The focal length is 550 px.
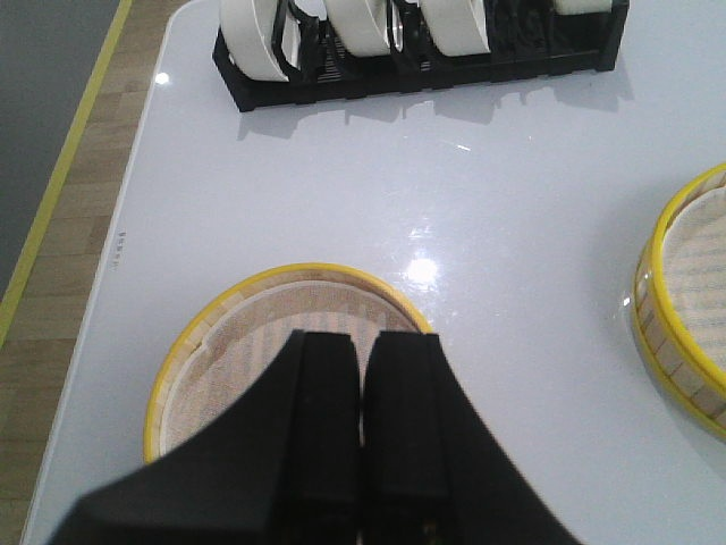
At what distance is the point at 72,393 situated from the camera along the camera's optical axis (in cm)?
49.3

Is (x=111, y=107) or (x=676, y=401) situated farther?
(x=111, y=107)

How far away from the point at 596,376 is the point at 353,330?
18.6 centimetres

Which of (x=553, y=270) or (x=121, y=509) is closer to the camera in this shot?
(x=121, y=509)

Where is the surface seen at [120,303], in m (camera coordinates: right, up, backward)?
(-0.231, -0.054, -0.531)

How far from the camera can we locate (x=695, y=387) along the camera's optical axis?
368 millimetres

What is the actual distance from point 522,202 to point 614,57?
0.599 ft

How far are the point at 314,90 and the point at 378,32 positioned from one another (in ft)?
0.321

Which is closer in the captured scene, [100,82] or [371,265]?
[371,265]

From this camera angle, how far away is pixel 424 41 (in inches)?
23.40

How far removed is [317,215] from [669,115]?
34.4cm

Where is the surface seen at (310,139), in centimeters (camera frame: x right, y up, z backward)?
(-5.7, 11.5, -59.3)

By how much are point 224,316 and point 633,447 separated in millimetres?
319

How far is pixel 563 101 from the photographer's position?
1.824 feet

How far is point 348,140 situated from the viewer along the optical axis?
583mm

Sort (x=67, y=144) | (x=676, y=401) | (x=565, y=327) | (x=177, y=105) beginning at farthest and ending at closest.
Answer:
(x=67, y=144)
(x=177, y=105)
(x=565, y=327)
(x=676, y=401)

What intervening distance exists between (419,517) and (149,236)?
0.544 meters

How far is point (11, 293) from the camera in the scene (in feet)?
5.236

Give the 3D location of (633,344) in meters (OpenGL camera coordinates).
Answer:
(0.204, -0.074, -0.425)

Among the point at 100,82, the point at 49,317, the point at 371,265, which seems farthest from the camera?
the point at 100,82

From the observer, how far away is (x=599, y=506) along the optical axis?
1.236ft

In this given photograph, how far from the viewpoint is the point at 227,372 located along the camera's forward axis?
1.468 feet

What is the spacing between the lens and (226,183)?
58.2cm
